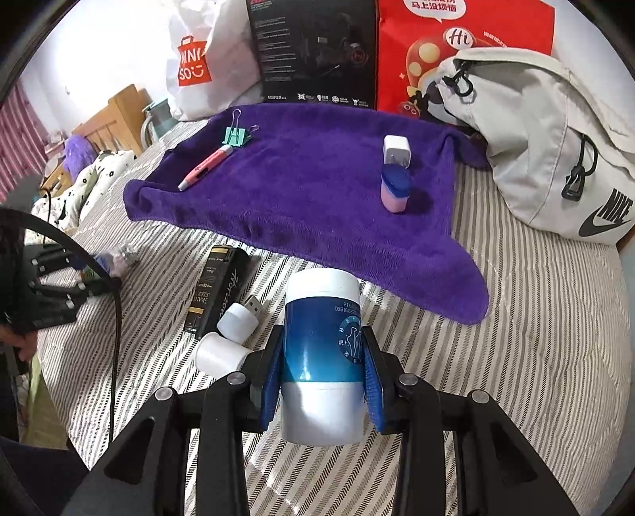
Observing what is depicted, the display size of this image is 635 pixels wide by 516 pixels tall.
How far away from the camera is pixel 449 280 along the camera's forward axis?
14.1 cm

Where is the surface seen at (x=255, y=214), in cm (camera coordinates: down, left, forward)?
(-4.1, 5.0, 17.3)

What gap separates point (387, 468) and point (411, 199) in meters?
0.220

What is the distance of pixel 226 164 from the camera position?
26.9 centimetres

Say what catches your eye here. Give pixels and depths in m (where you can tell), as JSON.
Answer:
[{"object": "purple towel", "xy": [310, 187], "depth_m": 0.231}, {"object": "striped bed", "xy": [536, 337]}]

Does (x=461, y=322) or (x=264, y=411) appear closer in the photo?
(x=264, y=411)

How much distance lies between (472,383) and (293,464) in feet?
0.427

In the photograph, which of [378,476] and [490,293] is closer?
[378,476]

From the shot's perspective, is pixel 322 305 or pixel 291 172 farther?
pixel 291 172

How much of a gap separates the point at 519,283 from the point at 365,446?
0.594 feet

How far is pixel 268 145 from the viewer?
11.12 inches

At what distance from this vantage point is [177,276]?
0.197 m

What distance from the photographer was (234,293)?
0.178 metres

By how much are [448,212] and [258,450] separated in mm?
213

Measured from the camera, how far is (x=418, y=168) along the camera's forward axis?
0.236 m

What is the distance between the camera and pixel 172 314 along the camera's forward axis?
178 mm

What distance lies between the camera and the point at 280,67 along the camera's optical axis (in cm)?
29.9

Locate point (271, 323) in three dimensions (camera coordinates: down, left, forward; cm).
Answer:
(3.8, 3.6, 16.8)
